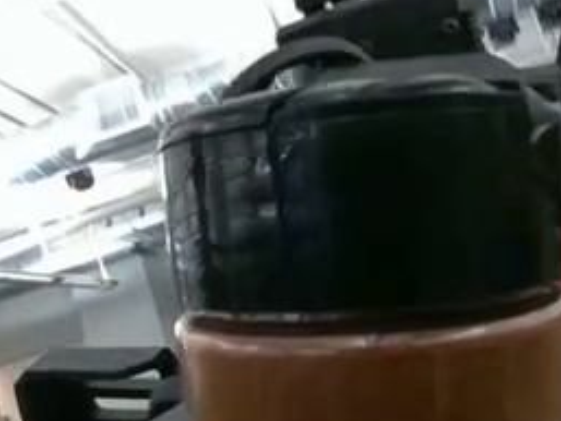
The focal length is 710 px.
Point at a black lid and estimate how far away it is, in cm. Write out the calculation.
Pixel: (363, 208)
Edges: (358, 77), (371, 312)
Span in pixels = √((371 − 358)² + (312 − 77)²) = 235 px
Real span ≈ 2.1 cm
Depth = focal length × real span / span in pixels = 710 × 2.1 / 235 = 6.3 cm
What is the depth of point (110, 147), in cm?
415.9
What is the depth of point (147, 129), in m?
4.093
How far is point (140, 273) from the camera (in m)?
5.282
